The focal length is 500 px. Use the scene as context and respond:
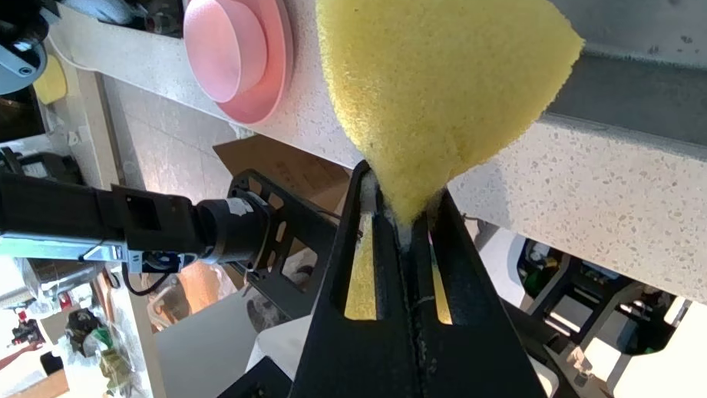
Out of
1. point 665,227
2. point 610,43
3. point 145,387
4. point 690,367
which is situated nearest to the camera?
point 665,227

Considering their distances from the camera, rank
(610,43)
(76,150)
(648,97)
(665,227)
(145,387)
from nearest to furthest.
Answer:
(665,227), (648,97), (610,43), (76,150), (145,387)

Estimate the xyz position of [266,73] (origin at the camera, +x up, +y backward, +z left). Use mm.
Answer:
(142, -557, 99)

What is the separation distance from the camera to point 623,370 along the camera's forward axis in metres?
1.12

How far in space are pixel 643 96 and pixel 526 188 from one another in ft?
0.42

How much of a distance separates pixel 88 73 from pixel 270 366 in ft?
3.30

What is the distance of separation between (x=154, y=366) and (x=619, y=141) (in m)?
1.48

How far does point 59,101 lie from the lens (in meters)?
1.19

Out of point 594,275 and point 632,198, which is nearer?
point 632,198

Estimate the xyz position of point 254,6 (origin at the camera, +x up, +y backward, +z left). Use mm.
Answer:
(211, -537, 109)

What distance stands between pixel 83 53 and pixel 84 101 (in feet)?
0.52

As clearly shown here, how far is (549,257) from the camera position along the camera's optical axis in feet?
3.79

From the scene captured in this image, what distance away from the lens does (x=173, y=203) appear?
59.6 cm

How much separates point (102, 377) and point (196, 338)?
1.555ft

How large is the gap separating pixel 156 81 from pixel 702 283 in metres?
0.77

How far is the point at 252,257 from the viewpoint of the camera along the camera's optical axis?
688 mm

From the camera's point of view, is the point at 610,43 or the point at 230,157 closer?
the point at 610,43

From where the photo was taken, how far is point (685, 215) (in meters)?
0.33

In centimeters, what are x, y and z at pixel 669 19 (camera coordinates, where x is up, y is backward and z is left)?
(16.9, -46.2, -29.7)

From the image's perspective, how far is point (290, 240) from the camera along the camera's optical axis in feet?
2.27

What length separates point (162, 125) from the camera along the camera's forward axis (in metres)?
2.91

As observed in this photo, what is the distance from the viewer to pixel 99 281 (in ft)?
5.01
